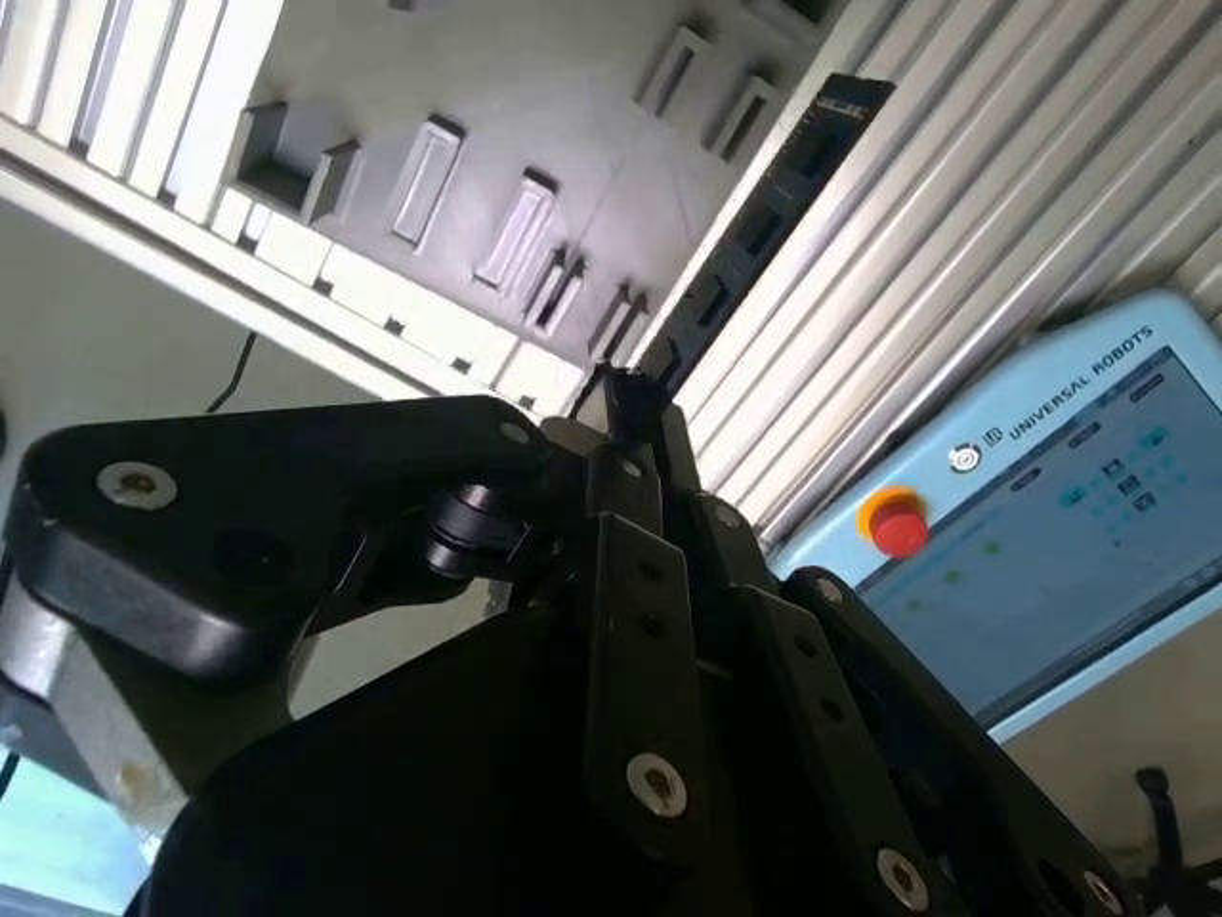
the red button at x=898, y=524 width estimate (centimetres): 2.8
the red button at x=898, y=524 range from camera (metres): 0.393
